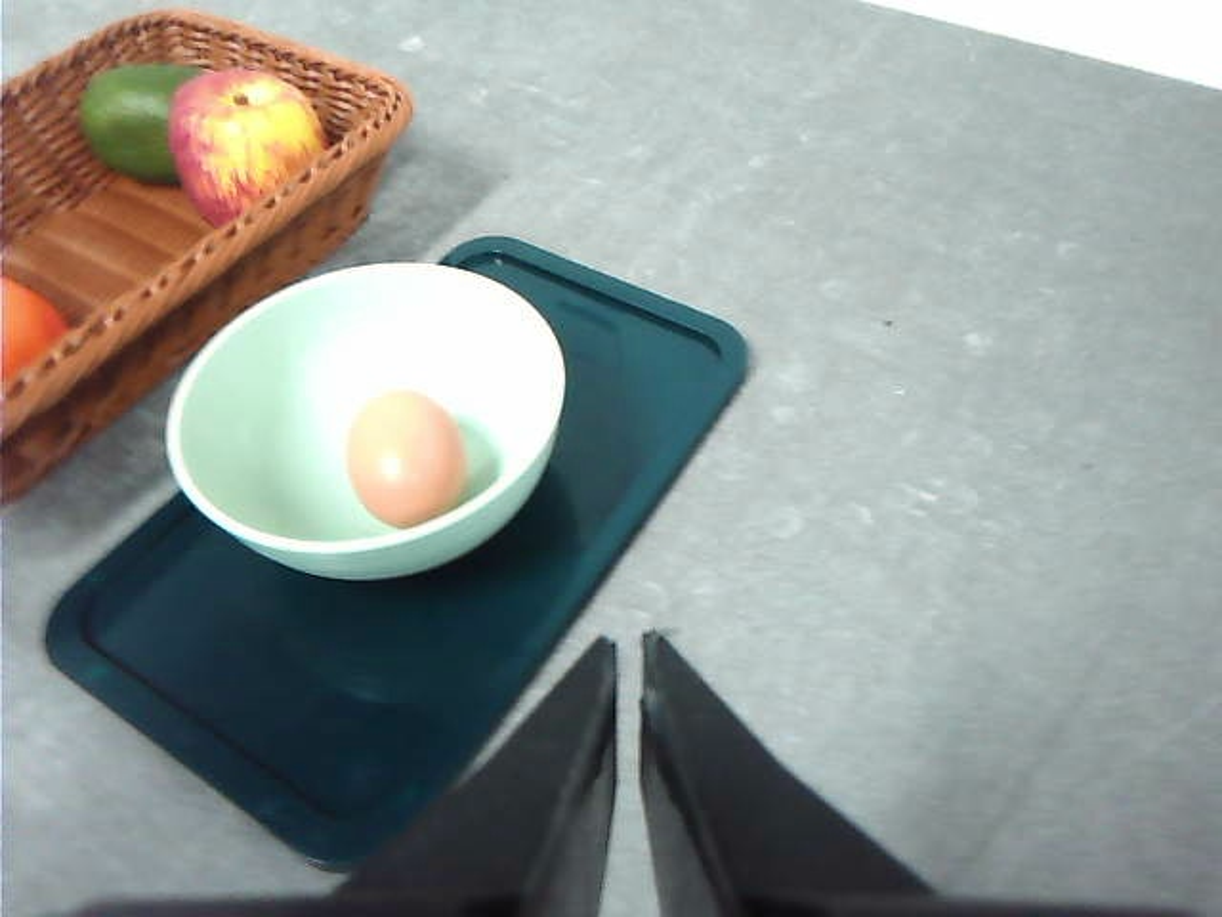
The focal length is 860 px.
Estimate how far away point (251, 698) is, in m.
0.29
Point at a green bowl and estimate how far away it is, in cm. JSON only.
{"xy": [287, 430], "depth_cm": 32.7}
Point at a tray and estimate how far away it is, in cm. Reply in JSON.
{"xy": [594, 409], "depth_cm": 37.2}
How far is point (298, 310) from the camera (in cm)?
32.3
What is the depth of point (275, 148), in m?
0.39
